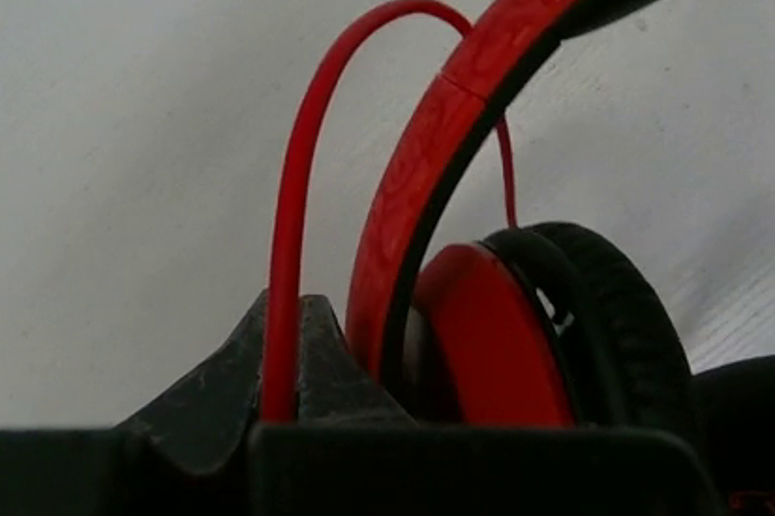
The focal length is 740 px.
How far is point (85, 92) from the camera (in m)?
0.365
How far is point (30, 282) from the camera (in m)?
0.373
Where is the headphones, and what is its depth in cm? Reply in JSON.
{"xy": [535, 327], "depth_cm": 13.5}
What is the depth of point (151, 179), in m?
0.358
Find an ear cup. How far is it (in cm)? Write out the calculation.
Position in the image: (623, 349)
Opposite edges: (566, 357), (659, 303)
Size in pixels = sqrt((659 - 566)^2 + (357 - 303)^2) = 108 px
Actual size: about 2.0 cm
Depth = focal length * actual size / size in pixels = 740 * 2.0 / 108 = 13.7 cm
